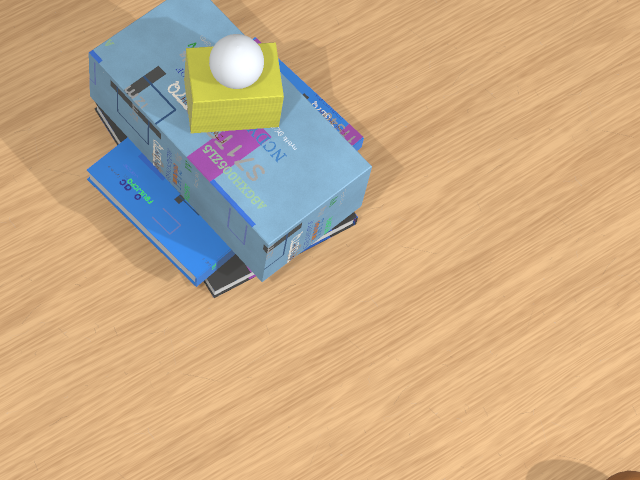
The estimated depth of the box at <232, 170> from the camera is 1.43 metres.
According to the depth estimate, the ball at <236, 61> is 1.37 metres from the camera.
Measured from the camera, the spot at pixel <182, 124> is 1.44 metres away.
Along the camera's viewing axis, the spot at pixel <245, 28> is 1.62 metres out.
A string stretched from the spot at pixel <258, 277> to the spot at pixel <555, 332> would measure 0.26 metres.
